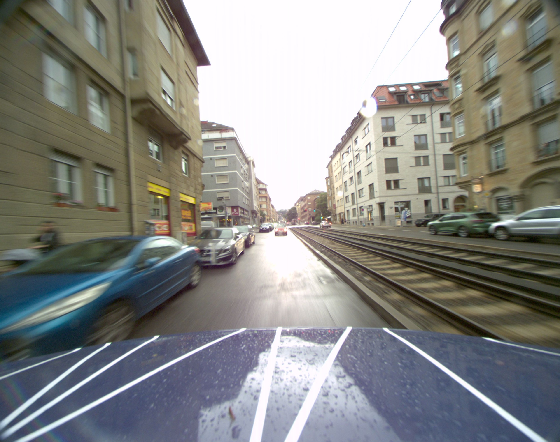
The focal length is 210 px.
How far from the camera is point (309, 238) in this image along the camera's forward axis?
68.4ft

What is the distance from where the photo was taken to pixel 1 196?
5.04m

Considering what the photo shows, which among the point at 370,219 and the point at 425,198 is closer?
the point at 425,198

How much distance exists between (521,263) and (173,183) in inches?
633

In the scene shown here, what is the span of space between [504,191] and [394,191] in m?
18.3

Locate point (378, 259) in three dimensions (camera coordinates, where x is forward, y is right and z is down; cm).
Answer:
(822, 397, 154)

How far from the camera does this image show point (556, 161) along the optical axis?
11.9 metres

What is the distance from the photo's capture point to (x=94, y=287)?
2644 mm

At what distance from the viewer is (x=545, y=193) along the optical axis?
12.9 meters

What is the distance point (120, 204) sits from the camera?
29.0 ft

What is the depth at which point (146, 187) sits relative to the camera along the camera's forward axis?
10655mm

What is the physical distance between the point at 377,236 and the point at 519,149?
10.5m

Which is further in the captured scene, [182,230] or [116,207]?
[182,230]

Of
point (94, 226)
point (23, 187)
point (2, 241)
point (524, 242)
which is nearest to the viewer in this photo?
point (2, 241)

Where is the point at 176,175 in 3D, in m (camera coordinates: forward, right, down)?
(13.75, -6.87, -2.99)

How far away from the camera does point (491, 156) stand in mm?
15808

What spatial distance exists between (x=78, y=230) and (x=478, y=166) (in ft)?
83.0

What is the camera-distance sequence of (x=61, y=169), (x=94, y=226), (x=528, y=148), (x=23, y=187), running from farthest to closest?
(x=528, y=148), (x=94, y=226), (x=61, y=169), (x=23, y=187)

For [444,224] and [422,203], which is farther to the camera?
[422,203]

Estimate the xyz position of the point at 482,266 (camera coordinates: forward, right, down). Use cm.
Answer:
(653, 649, 145)

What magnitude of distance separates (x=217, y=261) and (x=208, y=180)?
2978 cm

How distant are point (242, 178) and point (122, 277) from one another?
121 ft

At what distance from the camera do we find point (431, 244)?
10416 mm
